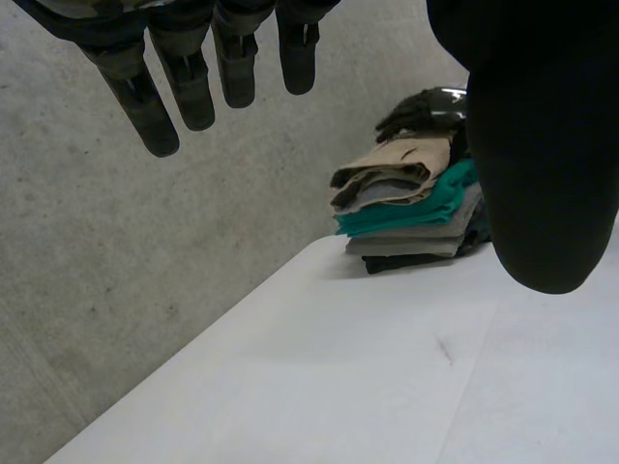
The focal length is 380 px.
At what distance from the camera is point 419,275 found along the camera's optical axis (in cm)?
58.5

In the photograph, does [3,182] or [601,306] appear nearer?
[601,306]

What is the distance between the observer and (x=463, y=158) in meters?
0.58

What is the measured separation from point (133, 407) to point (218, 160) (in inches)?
19.89

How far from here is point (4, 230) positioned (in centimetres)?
54.8

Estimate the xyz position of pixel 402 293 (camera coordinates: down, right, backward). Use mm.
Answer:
(85, 134, -553)

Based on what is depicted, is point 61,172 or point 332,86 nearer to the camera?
point 61,172

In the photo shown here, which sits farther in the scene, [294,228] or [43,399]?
[294,228]

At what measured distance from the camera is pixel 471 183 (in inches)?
23.08

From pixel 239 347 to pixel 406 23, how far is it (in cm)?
156.8

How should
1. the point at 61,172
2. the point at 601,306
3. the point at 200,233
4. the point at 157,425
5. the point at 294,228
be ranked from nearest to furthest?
the point at 601,306 < the point at 157,425 < the point at 61,172 < the point at 200,233 < the point at 294,228

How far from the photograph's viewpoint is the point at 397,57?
4.963 feet

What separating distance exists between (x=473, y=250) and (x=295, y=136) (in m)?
0.60

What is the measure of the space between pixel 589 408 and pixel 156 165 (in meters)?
0.73

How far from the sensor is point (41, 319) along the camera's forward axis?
0.57 m

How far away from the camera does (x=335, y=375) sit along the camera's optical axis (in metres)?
0.44

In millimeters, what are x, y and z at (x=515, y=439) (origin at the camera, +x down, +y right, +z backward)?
(153, 153, -281)

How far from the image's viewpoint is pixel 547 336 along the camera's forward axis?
361mm

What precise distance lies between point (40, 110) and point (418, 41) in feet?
5.15

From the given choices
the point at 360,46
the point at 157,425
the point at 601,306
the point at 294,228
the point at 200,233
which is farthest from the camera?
the point at 360,46

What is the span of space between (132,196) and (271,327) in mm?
347

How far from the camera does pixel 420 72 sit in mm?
1651

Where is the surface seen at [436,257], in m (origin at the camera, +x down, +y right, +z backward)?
(0.036, 0.200, -0.601)
